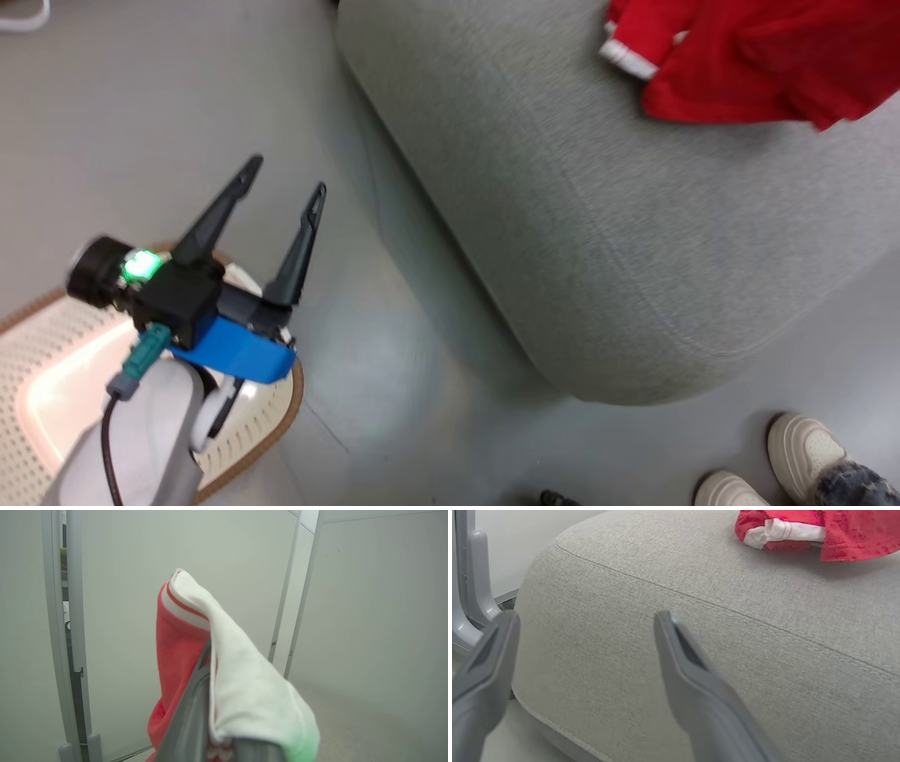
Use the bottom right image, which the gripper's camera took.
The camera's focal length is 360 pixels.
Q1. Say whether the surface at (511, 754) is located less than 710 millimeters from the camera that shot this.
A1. Yes.

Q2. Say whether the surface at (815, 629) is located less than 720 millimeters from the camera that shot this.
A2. Yes.

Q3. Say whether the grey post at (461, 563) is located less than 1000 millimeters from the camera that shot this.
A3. Yes.

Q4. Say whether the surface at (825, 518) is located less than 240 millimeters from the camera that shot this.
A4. No.

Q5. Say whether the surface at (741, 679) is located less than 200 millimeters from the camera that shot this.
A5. No.

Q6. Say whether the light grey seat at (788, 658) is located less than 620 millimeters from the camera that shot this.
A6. Yes.

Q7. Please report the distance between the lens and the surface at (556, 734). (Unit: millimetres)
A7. 452

